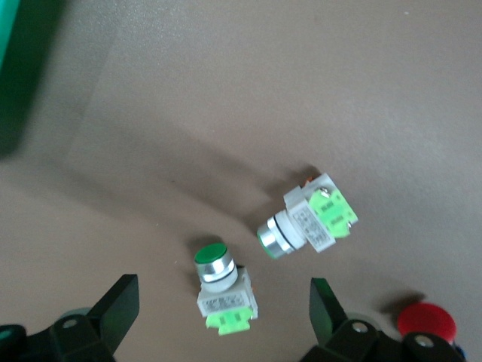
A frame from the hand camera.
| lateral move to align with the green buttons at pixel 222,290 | Left: 0.2 in. |
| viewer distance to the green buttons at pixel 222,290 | 8.3 in. |
